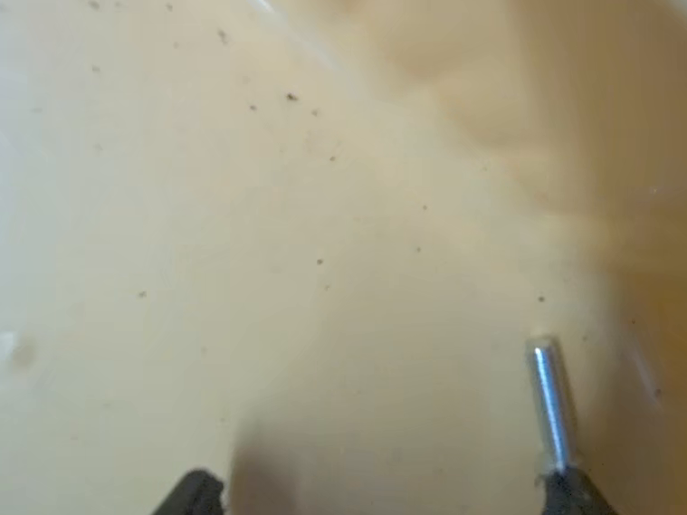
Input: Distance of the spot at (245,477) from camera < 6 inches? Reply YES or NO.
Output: YES
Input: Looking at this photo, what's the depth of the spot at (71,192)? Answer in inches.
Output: about 4.1 inches
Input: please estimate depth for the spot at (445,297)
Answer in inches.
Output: about 4.5 inches
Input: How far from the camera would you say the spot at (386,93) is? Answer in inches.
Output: about 4.2 inches
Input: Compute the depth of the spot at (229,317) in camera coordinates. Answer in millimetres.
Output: about 110 millimetres
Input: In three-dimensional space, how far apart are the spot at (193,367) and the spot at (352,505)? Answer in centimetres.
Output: about 3.8 centimetres
